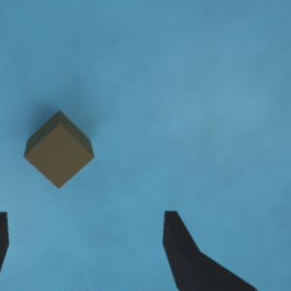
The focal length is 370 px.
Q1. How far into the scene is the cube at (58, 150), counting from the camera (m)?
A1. Estimated at 0.304 m.

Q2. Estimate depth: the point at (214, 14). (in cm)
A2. Its depth is about 33.5 cm.

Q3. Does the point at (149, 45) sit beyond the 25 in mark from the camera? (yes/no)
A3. no

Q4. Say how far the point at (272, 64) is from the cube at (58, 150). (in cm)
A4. Close to 21.4 cm.

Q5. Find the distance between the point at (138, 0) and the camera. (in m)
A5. I'd say 0.315 m.

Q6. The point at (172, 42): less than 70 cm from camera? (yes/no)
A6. yes

